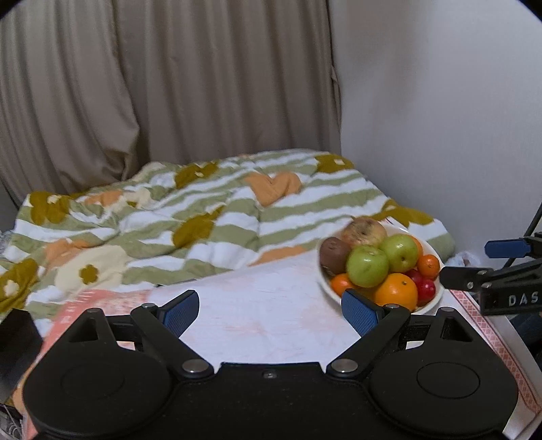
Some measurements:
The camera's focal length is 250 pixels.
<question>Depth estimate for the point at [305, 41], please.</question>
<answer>106.8 cm</answer>
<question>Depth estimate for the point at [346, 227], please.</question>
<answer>36.4 cm</answer>
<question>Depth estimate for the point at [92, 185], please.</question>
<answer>113.2 cm</answer>
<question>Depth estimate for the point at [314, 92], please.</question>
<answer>126.9 cm</answer>
